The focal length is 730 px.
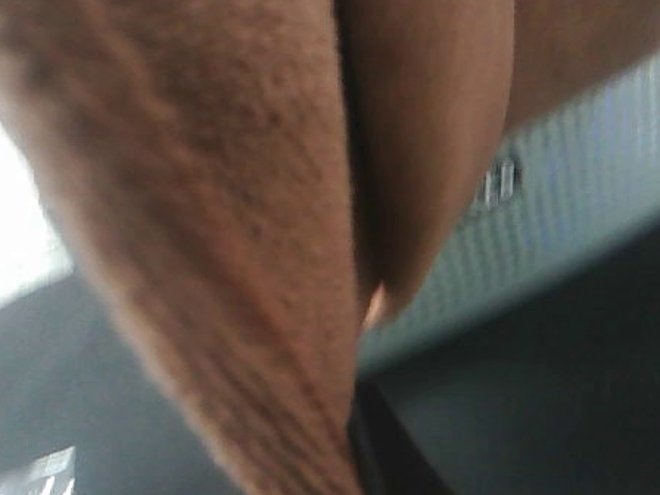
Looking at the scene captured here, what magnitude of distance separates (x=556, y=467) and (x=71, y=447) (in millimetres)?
254

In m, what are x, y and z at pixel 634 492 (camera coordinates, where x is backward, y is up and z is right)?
(-0.271, -0.090, 0.111)

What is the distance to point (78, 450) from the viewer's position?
396 mm

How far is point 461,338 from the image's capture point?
0.338 meters

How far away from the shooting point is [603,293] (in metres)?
0.328

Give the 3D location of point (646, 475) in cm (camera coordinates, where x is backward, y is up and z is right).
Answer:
(-27.4, -8.4, 11.7)

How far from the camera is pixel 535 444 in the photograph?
0.295m

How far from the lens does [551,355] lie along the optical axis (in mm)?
318

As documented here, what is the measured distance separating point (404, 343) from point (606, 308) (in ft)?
0.296

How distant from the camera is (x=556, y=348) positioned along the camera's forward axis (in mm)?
319

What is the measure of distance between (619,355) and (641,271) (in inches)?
1.74

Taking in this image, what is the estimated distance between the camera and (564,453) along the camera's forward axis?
0.948 feet

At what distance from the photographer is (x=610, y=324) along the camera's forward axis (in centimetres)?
31.8

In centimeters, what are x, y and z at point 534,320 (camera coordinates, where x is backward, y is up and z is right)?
(-33.1, -3.3, 9.2)

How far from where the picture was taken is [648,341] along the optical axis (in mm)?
307
